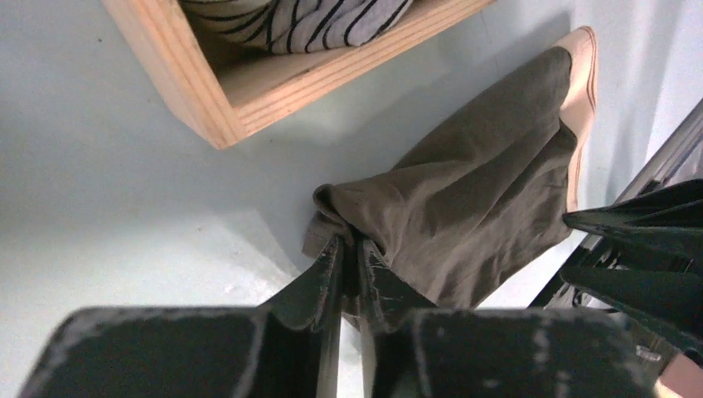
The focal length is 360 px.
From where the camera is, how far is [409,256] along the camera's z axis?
0.197 metres

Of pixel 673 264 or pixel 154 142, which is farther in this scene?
pixel 673 264

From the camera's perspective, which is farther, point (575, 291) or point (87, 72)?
point (575, 291)

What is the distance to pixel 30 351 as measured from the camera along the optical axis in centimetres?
11.6

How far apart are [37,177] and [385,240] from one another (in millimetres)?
126

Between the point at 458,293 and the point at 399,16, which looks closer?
the point at 399,16

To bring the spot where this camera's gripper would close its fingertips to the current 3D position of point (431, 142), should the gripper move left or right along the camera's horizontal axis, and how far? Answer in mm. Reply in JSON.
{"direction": "right", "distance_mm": 43}

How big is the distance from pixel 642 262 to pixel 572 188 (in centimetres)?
23.2

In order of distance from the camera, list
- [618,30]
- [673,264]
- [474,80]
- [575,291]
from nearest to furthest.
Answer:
[474,80]
[618,30]
[673,264]
[575,291]

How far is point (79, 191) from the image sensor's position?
0.109 meters

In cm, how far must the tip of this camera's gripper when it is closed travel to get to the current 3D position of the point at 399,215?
3.5

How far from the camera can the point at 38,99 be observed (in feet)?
0.314

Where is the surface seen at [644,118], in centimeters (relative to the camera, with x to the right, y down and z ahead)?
(32.3, -9.0, 39.3)

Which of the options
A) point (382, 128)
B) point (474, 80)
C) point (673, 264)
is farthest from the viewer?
point (673, 264)

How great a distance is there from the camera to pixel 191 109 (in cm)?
7.6

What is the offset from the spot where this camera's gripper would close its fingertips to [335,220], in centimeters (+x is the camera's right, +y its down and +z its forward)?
(-0.7, -1.0, 1.0)

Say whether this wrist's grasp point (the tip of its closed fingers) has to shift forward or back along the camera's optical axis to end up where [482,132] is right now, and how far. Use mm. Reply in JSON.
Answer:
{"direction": "forward", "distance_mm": 49}

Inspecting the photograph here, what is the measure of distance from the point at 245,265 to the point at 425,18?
0.117 metres

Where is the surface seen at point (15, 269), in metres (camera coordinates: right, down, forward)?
(-0.102, 0.021, 0.106)

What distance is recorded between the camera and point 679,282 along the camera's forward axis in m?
0.224

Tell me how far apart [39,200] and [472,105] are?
0.635ft

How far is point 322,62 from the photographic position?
0.277 feet

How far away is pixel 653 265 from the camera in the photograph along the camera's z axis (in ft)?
1.390

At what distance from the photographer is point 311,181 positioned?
0.519 feet

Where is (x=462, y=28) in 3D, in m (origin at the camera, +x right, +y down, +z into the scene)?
(0.055, -0.087, 0.180)

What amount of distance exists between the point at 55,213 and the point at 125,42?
55 mm

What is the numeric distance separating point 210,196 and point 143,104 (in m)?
0.039
